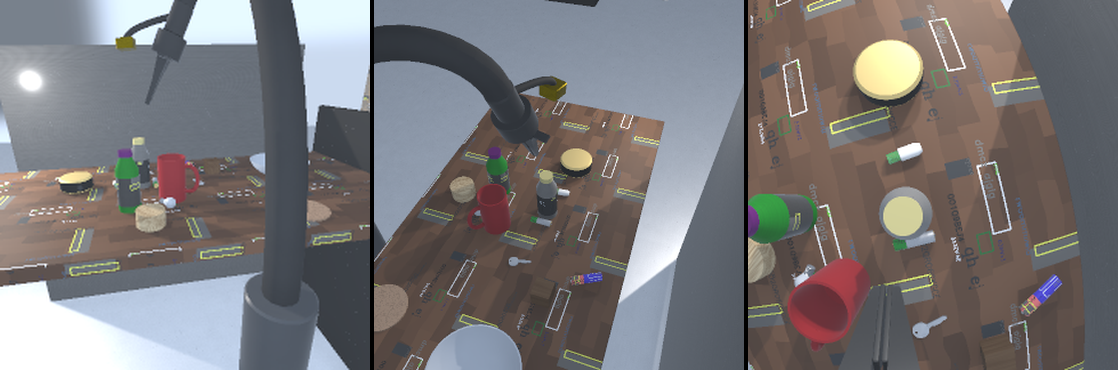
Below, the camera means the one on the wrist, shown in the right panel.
The plug lies roughly 0.226 m from the fingertips.
The block lies to the gripper's right.
From the hand's current position, the mug is to the left.
With the gripper as reference, the battery at pixel (915,243) sits to the right.
The alignment correction needed for the key in the gripper frame is 0.036 m to the right and 0.199 m down.
The along-axis distance from the fingertips to the bottle at pixel (905,213) works out to 0.091 m.
